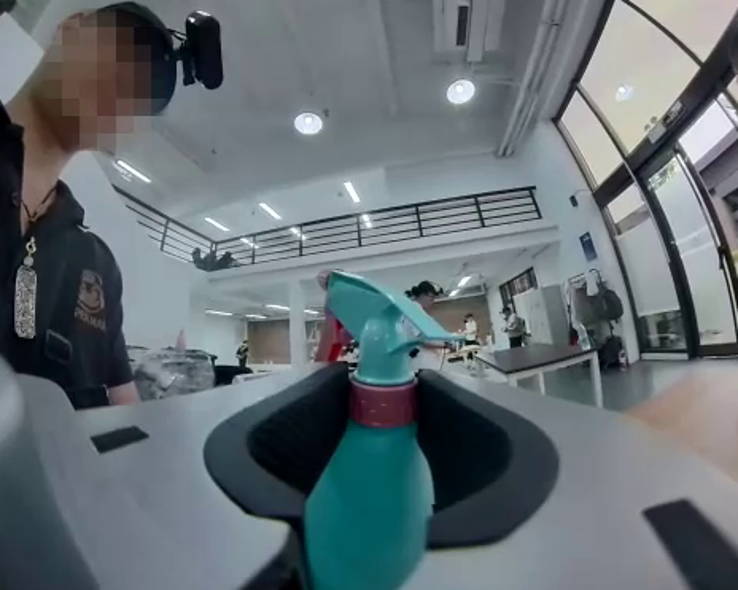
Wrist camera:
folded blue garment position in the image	no folded blue garment in view
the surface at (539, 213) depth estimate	3.65 m
